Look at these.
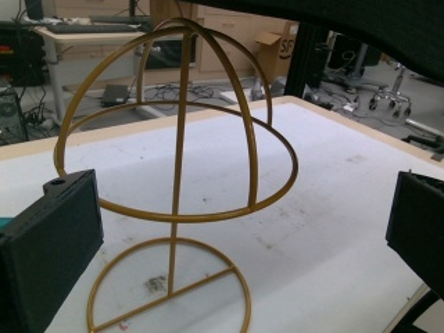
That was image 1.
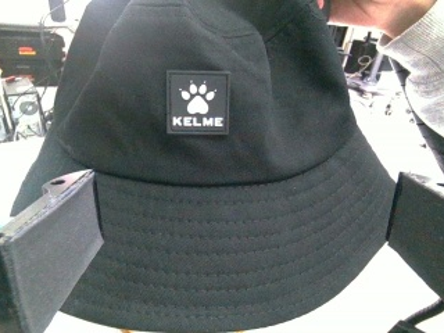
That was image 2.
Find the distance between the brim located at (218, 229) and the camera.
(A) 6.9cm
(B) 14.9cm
B

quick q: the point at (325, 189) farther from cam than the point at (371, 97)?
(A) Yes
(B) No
B

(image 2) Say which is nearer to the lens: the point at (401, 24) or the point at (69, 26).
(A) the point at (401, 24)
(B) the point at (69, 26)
A

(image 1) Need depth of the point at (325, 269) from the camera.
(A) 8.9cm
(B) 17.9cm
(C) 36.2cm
C

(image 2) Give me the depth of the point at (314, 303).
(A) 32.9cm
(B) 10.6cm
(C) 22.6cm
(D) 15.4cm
D

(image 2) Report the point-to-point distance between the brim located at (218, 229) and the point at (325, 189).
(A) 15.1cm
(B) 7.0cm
B

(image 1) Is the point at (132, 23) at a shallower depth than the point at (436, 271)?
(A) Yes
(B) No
B

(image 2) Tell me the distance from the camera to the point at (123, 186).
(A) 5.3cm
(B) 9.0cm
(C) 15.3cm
C

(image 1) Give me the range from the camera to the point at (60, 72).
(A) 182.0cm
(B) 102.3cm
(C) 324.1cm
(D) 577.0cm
A

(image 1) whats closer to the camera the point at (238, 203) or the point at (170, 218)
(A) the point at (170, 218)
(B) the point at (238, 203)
A

